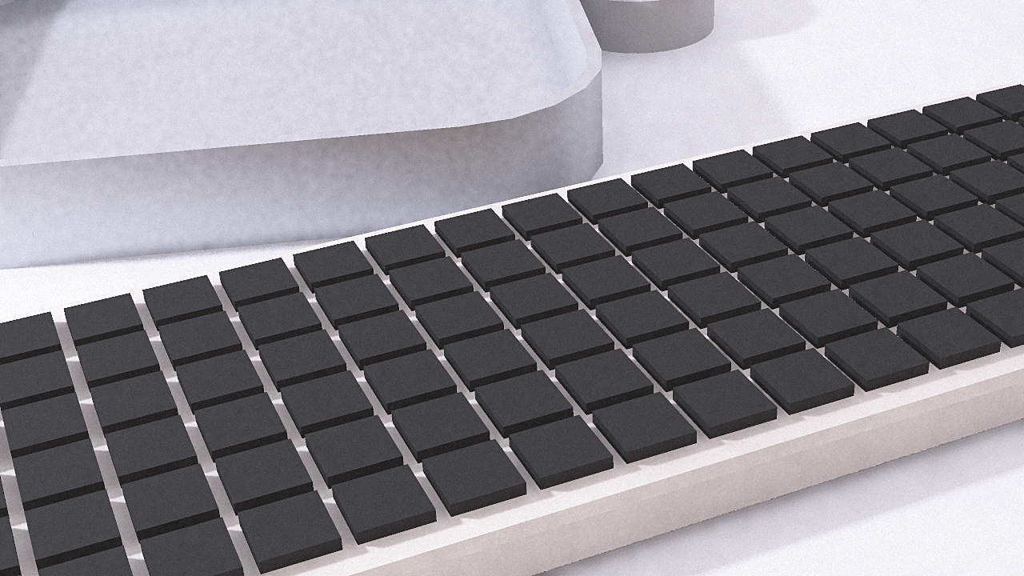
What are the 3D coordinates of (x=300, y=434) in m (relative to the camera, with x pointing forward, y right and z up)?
(0.319, -0.045, -0.031)

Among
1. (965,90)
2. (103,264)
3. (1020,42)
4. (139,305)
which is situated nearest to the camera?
(139,305)

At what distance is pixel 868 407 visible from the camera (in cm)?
31.9

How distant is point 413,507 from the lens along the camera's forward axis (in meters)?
0.29

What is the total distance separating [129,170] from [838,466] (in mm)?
205

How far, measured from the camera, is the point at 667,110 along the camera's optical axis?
0.49m

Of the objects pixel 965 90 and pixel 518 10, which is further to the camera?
pixel 518 10

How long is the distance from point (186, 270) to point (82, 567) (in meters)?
0.14

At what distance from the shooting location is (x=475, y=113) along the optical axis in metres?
0.49

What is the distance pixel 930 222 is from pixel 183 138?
9.13 inches

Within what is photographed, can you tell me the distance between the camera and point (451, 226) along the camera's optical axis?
1.281 ft

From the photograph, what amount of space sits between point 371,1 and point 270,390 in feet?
0.92

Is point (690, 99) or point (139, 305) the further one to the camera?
point (690, 99)

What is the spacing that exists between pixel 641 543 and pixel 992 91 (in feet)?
0.70

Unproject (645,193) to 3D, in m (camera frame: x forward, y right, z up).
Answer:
(0.405, 0.036, 0.025)

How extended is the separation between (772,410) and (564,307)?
6.1 cm

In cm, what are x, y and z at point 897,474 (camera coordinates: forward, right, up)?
(32.1, 8.2, -4.0)

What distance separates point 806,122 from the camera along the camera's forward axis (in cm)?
47.5

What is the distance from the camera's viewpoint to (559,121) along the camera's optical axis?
42.4cm

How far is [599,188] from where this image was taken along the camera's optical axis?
15.95 inches

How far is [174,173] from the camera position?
0.41m

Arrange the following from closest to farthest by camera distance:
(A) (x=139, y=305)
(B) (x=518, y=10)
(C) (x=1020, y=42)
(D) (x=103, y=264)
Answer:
1. (A) (x=139, y=305)
2. (D) (x=103, y=264)
3. (C) (x=1020, y=42)
4. (B) (x=518, y=10)
